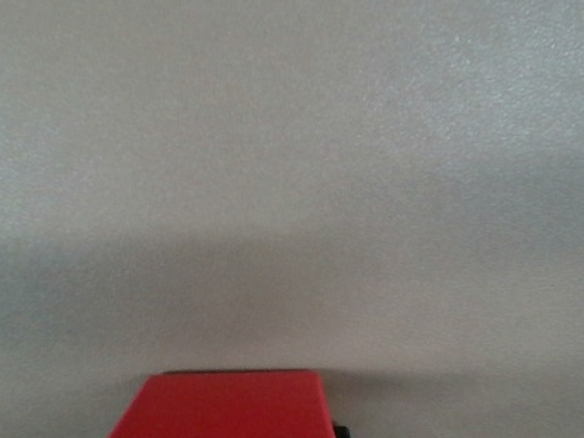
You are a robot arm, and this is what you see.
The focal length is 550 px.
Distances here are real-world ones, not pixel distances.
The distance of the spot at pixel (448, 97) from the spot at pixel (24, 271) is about 4.9 in.
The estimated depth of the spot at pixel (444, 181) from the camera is 5.8 in.
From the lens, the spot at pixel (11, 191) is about 5.7 in away.
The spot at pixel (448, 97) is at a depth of 5.7 in.
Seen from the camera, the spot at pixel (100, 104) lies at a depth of 5.7 in.
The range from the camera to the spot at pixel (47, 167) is 5.7 in.
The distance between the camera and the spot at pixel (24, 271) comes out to 5.7 in.
